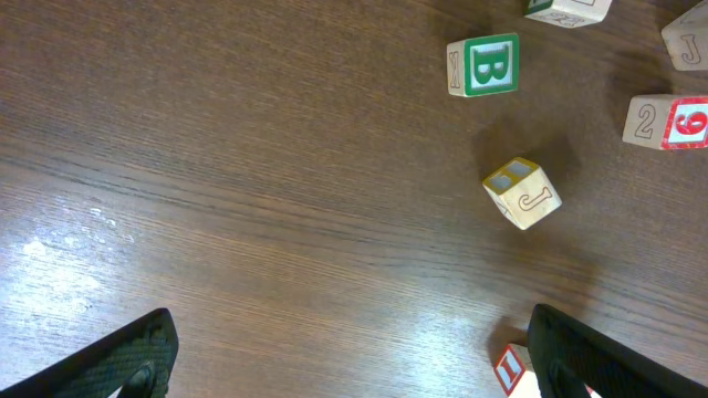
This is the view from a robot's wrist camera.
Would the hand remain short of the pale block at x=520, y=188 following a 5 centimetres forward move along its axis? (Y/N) Y.
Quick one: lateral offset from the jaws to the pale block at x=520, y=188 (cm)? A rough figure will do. 10 right
